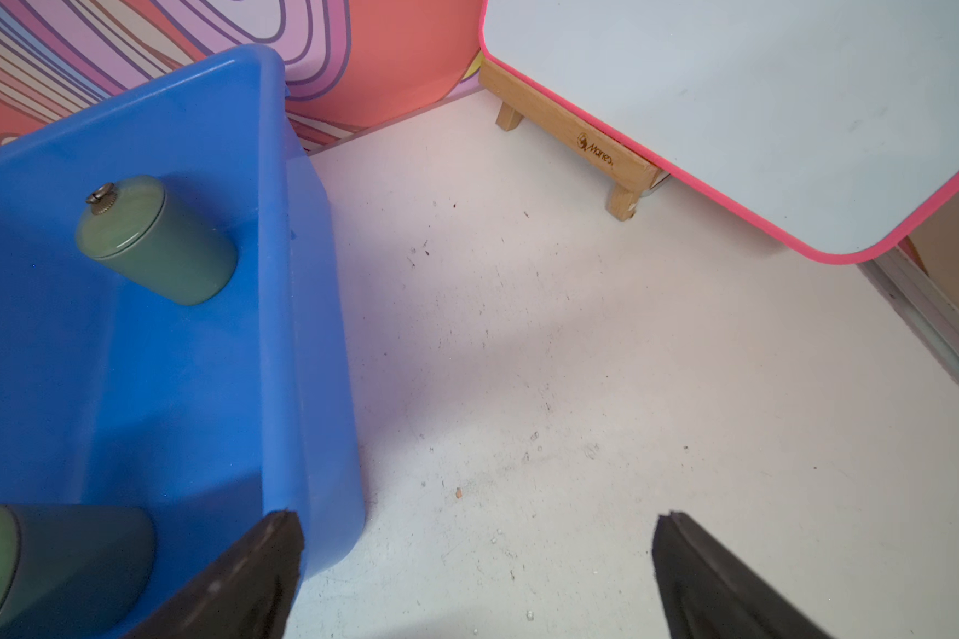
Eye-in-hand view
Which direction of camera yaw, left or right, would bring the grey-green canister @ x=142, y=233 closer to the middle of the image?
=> Left
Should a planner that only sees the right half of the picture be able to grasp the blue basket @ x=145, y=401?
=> No
